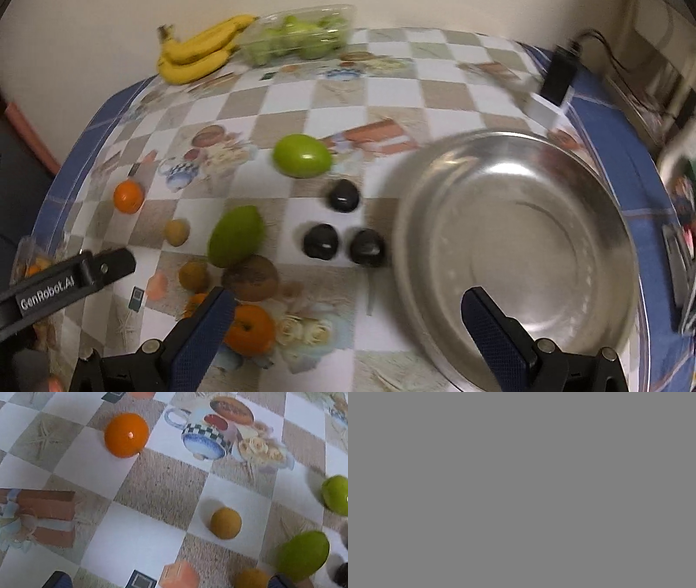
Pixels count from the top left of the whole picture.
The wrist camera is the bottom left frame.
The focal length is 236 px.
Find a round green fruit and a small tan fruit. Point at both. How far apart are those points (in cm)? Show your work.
Round green fruit: pixel (340, 495), depth ≈ 18.6 cm
Small tan fruit: pixel (225, 523), depth ≈ 17.3 cm
Offset across the image ≈ 12.8 cm
Depth offset = 18.6 − 17.3 = 1.3 cm
Straight-line distance = √(offset across the image² + depth offset²) = √(12.8² + 1.3²) = 12.9 cm
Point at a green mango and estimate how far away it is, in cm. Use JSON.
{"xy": [302, 555], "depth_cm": 15.8}
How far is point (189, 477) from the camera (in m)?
0.208
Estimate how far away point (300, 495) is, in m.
0.214
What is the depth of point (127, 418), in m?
0.182
